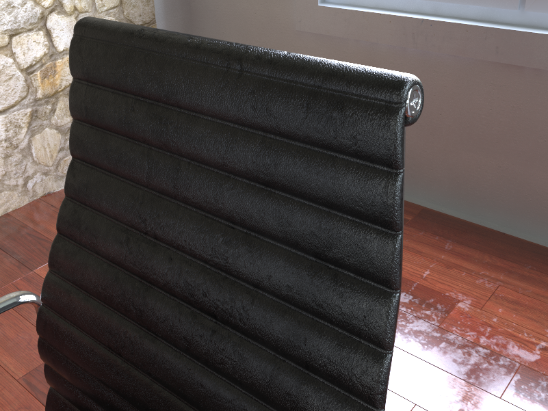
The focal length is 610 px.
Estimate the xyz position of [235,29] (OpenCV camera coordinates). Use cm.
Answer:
(-17, -78, 264)

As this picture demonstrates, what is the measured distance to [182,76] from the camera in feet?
1.89

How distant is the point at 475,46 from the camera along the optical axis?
200 cm

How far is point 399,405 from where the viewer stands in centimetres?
151

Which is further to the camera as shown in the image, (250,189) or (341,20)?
(341,20)

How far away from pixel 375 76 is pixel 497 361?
4.46 feet

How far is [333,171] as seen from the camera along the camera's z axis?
0.50 m

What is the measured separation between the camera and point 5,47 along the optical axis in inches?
82.7

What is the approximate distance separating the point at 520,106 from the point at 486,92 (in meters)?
0.12

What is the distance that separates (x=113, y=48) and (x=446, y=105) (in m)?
1.73

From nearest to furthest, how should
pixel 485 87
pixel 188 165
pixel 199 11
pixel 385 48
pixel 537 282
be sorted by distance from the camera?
pixel 188 165, pixel 537 282, pixel 485 87, pixel 385 48, pixel 199 11

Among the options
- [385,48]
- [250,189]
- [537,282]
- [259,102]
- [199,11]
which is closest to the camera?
[259,102]

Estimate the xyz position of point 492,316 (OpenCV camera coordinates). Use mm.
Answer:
(619, 311, 1783)

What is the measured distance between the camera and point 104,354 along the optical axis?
73cm

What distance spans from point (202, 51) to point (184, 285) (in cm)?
24

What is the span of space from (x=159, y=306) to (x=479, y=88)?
66.7 inches

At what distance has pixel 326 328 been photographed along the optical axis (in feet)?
1.81

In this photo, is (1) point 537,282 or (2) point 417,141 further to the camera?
(2) point 417,141

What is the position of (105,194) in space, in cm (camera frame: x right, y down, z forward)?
(-20, -1, 71)

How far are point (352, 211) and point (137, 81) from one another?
0.89ft

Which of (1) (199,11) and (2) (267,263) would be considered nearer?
(2) (267,263)

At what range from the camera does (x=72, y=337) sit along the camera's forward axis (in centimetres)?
76

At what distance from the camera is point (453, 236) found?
84.4 inches
